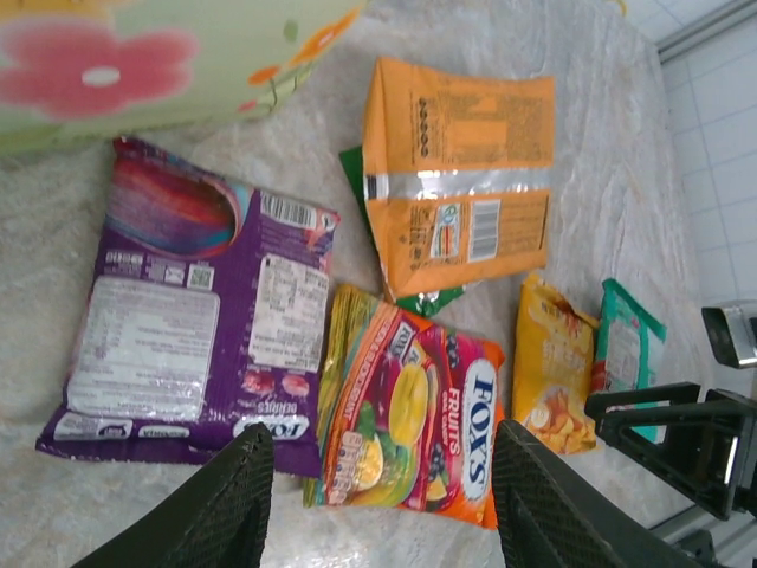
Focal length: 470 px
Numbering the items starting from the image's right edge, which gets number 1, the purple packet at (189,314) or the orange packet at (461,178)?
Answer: the orange packet
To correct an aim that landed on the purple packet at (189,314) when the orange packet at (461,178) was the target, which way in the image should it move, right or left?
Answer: right
